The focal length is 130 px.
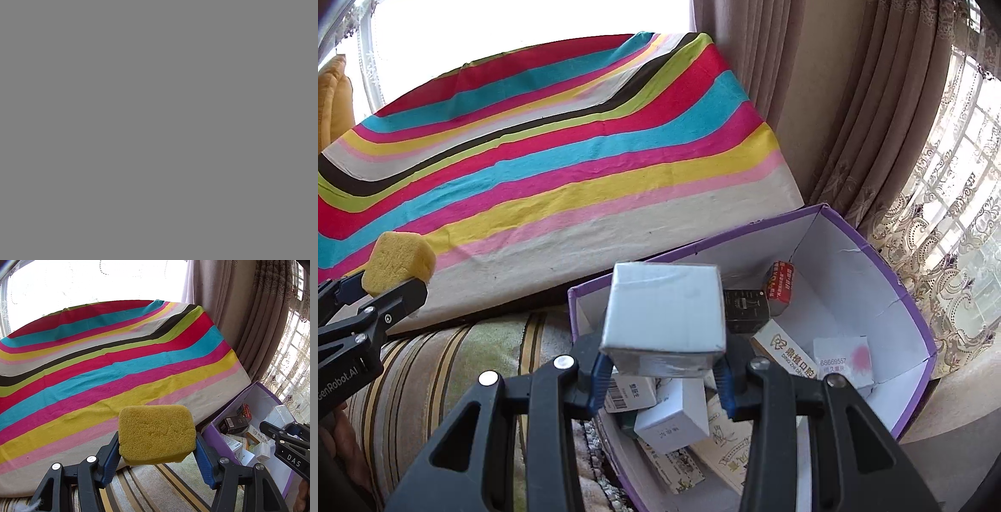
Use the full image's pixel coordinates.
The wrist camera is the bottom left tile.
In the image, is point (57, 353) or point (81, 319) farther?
point (81, 319)

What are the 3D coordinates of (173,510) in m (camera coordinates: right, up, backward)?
(0.017, -0.118, -0.080)

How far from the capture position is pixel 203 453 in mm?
77

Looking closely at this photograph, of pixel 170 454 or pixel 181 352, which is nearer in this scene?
pixel 170 454

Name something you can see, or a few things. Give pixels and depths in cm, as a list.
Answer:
- curtains (255, 327): 65.8 cm
- yellow sponge (156, 435): 9.4 cm
- striped carpet (160, 496): 9.8 cm
- striped cloth (96, 371): 28.5 cm

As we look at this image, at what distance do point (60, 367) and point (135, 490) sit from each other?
14.04 inches

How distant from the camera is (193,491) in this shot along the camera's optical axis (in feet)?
0.327

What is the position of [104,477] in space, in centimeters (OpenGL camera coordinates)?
(-3.0, -5.2, -5.8)

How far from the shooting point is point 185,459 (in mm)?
152

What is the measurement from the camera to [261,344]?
665 mm

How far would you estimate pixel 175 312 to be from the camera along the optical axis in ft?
1.629

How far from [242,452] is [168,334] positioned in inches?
17.71

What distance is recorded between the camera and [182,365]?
1.112 ft

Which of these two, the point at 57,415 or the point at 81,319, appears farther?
the point at 81,319

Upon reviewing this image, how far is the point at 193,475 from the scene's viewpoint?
12.2 centimetres

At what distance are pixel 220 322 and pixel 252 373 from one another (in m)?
0.481

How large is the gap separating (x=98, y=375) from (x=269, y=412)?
0.528m

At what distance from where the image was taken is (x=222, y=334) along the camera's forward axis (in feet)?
2.346
